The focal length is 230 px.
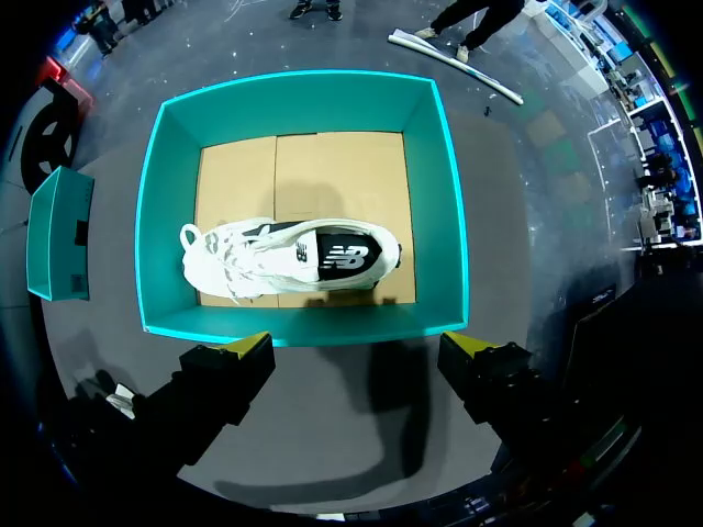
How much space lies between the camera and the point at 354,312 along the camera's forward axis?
0.984ft

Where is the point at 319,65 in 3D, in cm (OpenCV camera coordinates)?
(-24.8, -124.4, 116.0)

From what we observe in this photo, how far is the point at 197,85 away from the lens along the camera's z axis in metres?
0.692

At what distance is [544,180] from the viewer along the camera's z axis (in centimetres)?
133.8

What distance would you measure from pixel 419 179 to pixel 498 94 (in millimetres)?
1919

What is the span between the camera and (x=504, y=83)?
134.6 centimetres

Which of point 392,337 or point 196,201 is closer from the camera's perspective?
point 392,337

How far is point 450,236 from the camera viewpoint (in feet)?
0.790

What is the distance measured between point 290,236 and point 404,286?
0.195 meters

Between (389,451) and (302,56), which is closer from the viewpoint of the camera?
(389,451)

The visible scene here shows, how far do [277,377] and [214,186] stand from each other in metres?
0.327

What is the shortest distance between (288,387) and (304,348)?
3.12 inches

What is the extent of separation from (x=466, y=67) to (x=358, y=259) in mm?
1937

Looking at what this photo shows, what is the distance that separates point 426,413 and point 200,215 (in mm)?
532

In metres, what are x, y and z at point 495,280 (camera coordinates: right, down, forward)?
(0.261, 0.052, 0.379)

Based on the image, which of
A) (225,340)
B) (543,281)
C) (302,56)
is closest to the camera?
(225,340)

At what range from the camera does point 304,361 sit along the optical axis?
1.081ft

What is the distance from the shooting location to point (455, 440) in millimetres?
353

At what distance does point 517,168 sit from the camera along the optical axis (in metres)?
0.403

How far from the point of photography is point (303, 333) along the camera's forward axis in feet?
0.713

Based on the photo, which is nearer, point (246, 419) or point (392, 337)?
point (392, 337)

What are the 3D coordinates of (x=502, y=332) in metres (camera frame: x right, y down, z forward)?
(0.289, 0.157, 0.377)

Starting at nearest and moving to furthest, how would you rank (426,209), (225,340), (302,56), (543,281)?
1. (225,340)
2. (426,209)
3. (302,56)
4. (543,281)
